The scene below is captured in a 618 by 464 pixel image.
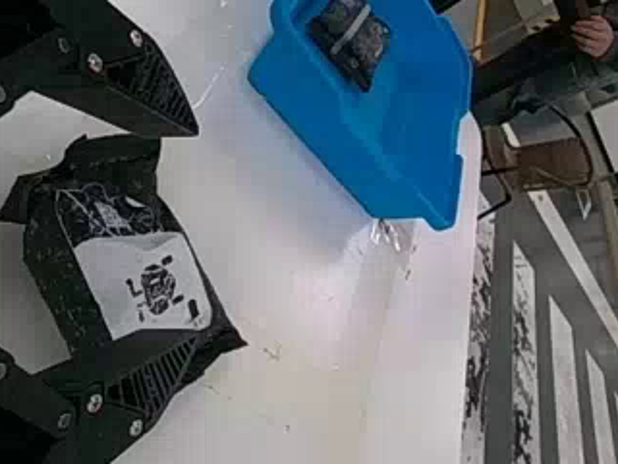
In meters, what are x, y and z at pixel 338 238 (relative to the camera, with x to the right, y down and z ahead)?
(0.027, 0.006, 0.373)

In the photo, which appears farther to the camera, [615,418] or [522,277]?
[615,418]

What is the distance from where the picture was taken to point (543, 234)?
3746mm

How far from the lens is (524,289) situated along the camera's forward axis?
294.4 cm

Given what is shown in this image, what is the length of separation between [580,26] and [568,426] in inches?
115.46

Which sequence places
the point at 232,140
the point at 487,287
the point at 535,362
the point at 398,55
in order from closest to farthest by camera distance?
the point at 232,140, the point at 398,55, the point at 487,287, the point at 535,362

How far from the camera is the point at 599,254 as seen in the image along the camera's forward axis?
18.426ft

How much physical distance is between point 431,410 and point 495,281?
242.3 cm

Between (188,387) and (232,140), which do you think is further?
(232,140)

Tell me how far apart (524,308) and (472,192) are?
260.7cm

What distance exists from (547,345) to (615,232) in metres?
4.99

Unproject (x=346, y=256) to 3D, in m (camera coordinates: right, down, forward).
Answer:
(0.034, 0.021, 0.374)

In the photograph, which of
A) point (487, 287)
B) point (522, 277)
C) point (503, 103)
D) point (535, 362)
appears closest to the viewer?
point (503, 103)

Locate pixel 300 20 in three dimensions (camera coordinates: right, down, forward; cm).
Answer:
(-0.8, -21.3, 42.0)

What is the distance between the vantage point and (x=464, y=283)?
532 mm

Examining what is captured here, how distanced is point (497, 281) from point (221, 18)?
2.64 m

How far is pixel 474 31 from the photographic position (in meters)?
3.82

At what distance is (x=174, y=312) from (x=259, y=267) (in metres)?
0.09

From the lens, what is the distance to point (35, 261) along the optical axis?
7.56 inches

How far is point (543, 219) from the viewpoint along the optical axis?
3917 mm

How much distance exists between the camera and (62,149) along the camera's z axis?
0.753 ft

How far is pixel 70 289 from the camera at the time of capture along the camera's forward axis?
0.616ft

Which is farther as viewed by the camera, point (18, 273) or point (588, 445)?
point (588, 445)
